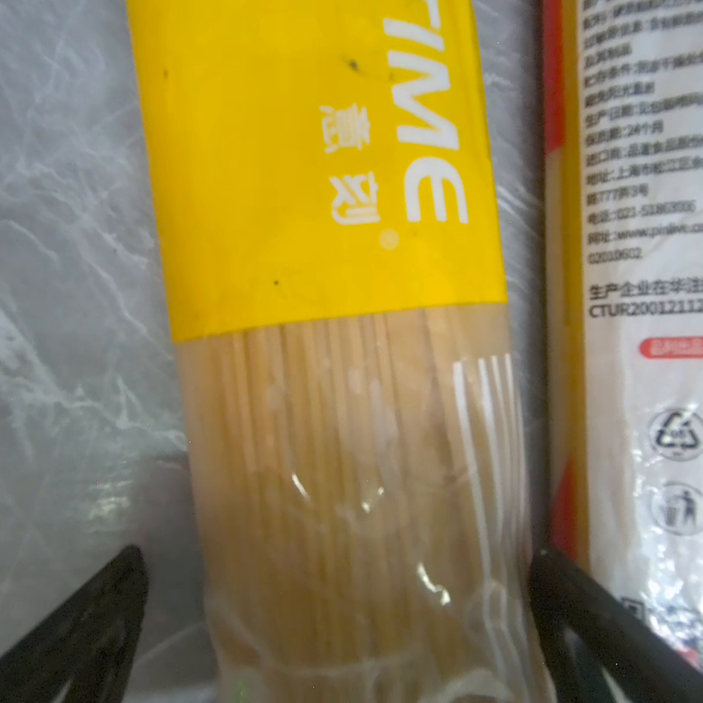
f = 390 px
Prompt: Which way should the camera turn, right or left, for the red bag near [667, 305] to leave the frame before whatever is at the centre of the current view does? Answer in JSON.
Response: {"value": "left"}

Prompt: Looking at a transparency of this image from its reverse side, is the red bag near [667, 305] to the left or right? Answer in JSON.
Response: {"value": "left"}

